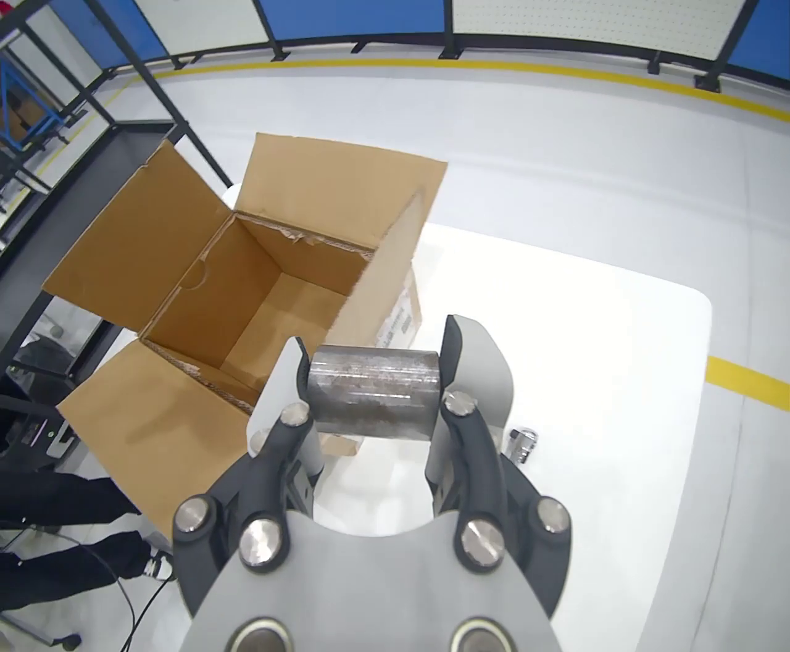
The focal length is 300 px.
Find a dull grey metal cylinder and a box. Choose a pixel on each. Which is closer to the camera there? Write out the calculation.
Dull grey metal cylinder: at (373, 396), depth ≈ 10.7 cm
Box: at (184, 259), depth ≈ 41.4 cm
Compare the depths: 10.7 < 41.4
Closer to the camera: dull grey metal cylinder
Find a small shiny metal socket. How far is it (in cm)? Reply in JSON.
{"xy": [523, 444], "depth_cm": 36.8}
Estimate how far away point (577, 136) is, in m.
1.409
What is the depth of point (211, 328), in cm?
48.6
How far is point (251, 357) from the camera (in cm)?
51.5
